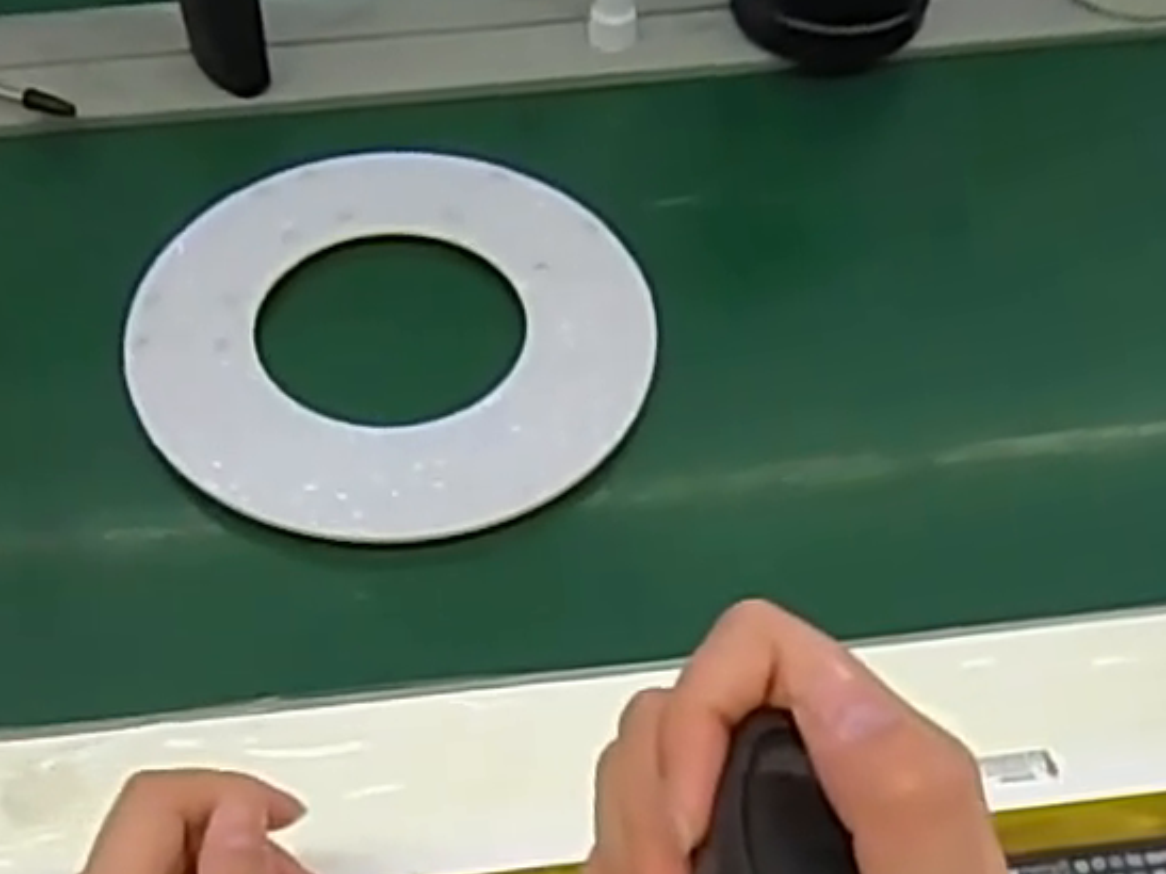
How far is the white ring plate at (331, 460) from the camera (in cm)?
53.8
